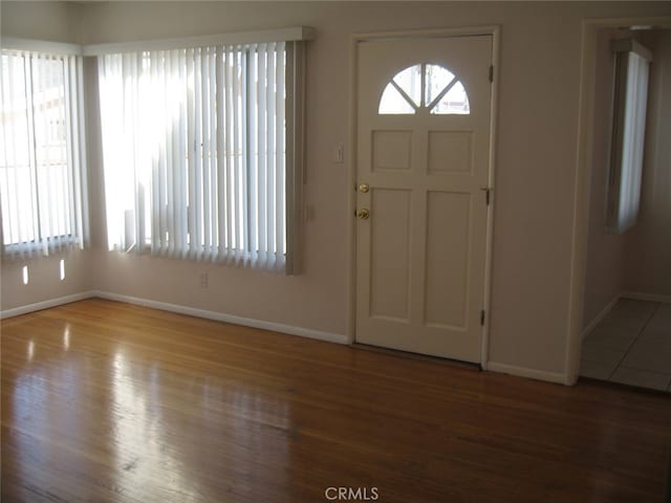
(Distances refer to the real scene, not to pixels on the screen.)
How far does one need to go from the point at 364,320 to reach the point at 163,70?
2437 mm

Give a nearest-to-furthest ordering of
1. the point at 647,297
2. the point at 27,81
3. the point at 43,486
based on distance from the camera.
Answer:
1. the point at 43,486
2. the point at 27,81
3. the point at 647,297

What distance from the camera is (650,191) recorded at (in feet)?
20.4

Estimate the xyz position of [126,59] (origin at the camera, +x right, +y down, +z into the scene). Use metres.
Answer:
(-1.64, -1.51, 5.50)

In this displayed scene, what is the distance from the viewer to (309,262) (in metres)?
4.94

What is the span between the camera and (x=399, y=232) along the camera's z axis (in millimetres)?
4574

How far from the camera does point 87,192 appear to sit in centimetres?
591

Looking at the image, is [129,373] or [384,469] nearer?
[384,469]

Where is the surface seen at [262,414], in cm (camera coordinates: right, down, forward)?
(-38, 86, 369)

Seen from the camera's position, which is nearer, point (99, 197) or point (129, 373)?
point (129, 373)

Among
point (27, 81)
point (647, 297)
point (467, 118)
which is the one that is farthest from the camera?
point (647, 297)

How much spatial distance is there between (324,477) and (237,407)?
91 cm

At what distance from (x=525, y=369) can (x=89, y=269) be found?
3.83m

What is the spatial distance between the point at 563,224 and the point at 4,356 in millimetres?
3615

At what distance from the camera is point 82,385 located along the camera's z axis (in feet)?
13.4

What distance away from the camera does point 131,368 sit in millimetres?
4359

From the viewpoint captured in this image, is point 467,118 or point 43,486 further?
point 467,118

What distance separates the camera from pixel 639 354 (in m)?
4.73

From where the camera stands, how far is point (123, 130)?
5.62 m

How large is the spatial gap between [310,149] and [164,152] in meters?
1.31

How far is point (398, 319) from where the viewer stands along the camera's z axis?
467 cm

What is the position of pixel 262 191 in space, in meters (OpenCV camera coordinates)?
(-0.52, -0.43, 4.96)

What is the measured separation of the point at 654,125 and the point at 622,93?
1.13 metres
